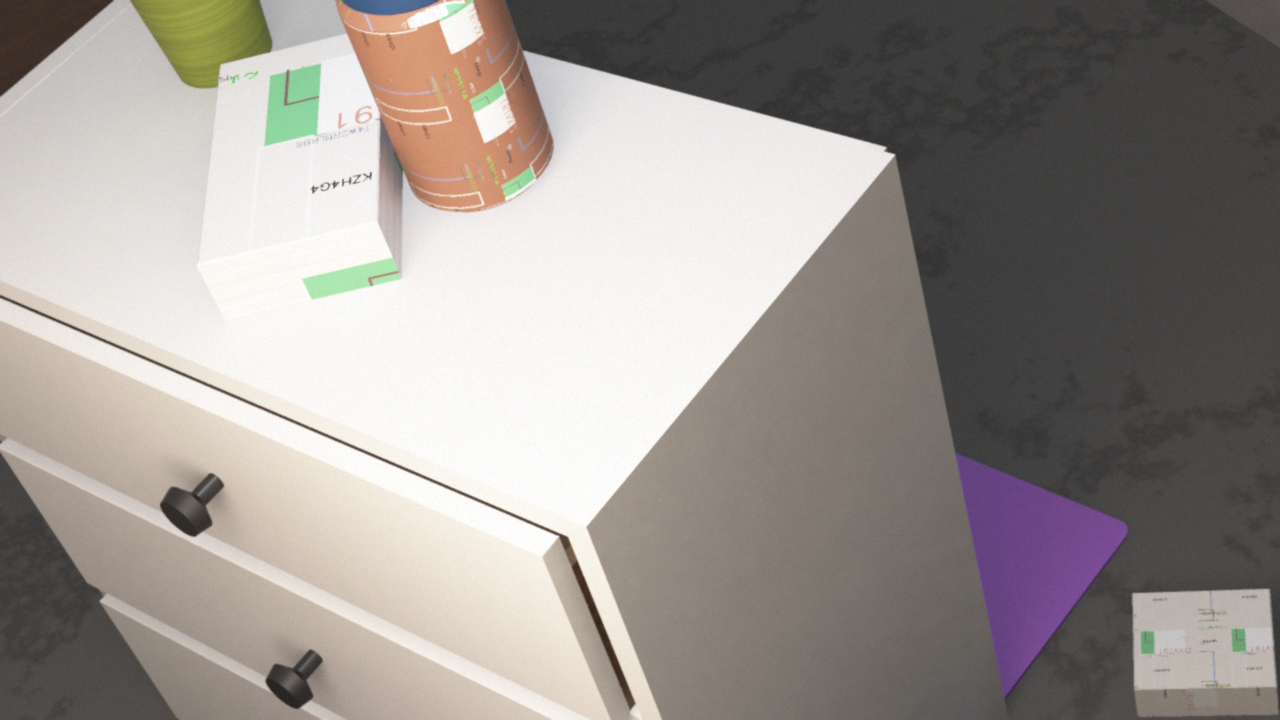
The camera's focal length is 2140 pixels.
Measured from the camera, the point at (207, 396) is 101 centimetres away.
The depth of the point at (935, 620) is 117 centimetres.
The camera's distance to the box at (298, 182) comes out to 102 centimetres.
